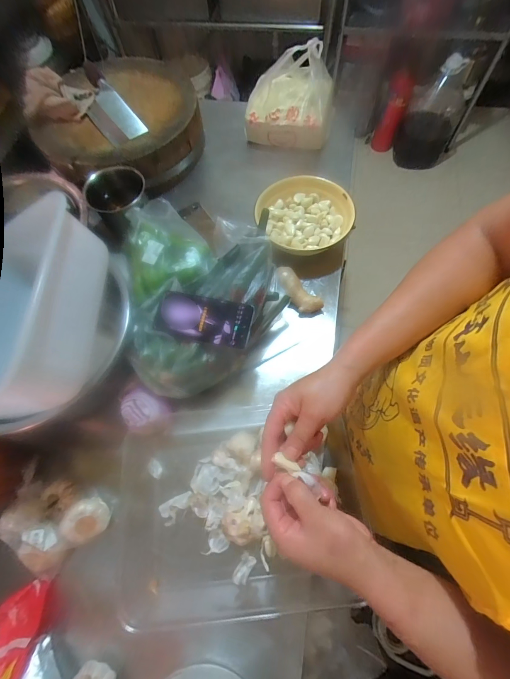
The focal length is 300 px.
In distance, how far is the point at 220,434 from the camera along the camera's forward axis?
52.5cm

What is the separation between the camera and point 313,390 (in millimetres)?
315

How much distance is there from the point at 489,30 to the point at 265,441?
209.6 cm

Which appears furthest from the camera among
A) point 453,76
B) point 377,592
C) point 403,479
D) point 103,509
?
point 453,76

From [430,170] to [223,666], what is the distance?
2175 mm

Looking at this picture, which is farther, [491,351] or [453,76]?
[453,76]

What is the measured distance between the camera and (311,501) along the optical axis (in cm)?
28.1

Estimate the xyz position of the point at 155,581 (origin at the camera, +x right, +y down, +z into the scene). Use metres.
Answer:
(-0.144, 0.351, 0.437)

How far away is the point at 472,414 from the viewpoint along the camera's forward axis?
22.1 centimetres

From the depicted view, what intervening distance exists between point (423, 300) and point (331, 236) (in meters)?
0.38

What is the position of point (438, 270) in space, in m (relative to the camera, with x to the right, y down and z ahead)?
(0.192, -0.072, 0.316)

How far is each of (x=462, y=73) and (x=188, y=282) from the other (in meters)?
1.85

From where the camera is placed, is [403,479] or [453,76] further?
[453,76]

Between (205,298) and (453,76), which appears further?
(453,76)

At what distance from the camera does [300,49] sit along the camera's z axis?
67.4 centimetres

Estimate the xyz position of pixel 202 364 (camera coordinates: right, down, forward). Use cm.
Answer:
(-8.3, 4.0, 48.1)

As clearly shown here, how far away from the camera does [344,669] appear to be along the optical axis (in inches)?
21.38

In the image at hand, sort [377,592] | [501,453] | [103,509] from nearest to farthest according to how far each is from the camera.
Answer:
[501,453] < [377,592] < [103,509]

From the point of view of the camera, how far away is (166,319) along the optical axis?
0.49 meters

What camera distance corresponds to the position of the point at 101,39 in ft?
6.50

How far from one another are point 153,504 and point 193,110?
0.85 meters

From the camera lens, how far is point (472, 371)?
225mm

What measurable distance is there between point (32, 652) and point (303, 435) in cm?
46.3
